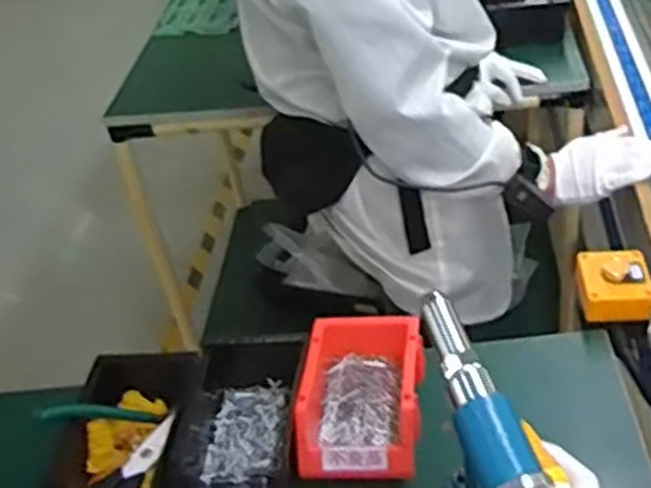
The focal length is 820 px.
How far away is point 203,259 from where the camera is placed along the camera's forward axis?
2.626 meters

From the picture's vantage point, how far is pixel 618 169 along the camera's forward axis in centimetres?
107.1

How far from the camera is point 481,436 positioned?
1.590 feet

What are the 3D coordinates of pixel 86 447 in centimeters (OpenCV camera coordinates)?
(-22.6, 19.4, 81.8)

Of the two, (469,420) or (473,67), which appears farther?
(473,67)

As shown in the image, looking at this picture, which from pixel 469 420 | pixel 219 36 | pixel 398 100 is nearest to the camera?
pixel 469 420

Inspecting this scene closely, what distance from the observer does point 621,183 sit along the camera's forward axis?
3.479 feet

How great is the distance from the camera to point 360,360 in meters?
0.855

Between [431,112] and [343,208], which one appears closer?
[431,112]

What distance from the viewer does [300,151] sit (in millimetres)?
1197

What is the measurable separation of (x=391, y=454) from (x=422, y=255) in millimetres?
434

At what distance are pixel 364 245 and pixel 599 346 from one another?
41.8 centimetres

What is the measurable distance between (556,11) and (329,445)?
3.691 feet

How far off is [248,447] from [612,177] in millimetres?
593

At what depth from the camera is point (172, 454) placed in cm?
76.7

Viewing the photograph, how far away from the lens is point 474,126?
3.225 feet

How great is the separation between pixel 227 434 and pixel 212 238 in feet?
6.146

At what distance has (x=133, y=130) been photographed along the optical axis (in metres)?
1.495

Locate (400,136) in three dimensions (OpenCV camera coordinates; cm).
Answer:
(8.8, -12.6, 95.6)

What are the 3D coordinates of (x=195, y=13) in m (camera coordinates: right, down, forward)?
(-0.283, -0.510, 1.856)

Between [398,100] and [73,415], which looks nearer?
[73,415]

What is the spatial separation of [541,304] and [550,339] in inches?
41.89

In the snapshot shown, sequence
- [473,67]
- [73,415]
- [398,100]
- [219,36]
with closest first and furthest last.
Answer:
[73,415]
[398,100]
[473,67]
[219,36]
